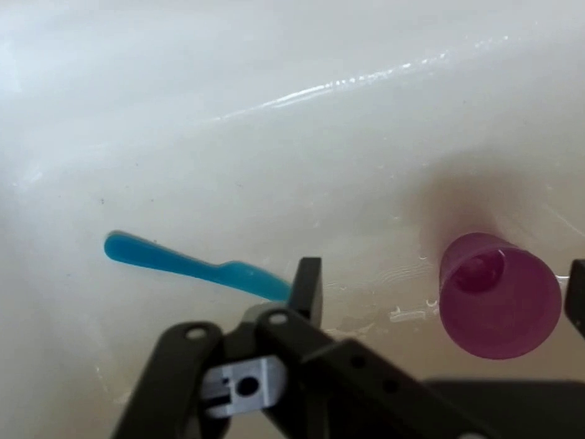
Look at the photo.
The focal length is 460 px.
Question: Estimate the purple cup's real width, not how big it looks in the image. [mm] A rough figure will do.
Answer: approximately 85 millimeters

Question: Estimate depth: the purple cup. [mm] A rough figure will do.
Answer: approximately 342 millimeters

